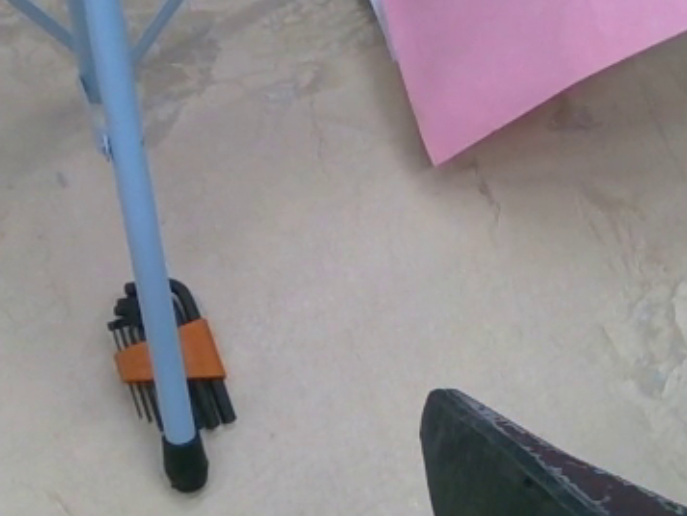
1. How far into the scene is the spot at pixel (443, 141), counting from the camera?
46.1 cm.
2. For this photo, is the spot at pixel (418, 178) or the spot at pixel (572, 66) closer to the camera?
The spot at pixel (572, 66).
3. Can you tell how far the spot at pixel (636, 355) is from the camera?
44.3 cm.
4. What's the distance to the spot at pixel (52, 99) from the camera position?
47.4 cm.
5. Guess how far the spot at pixel (147, 45) is from the lens.
49.4 cm.
6. Q: distance between the spot at pixel (52, 99) and the spot at pixel (443, 141)?
22.7 cm.
7. Could you tell me how far apart the spot at pixel (572, 66) and the spot at pixel (349, 324) really are?
16.4 cm.
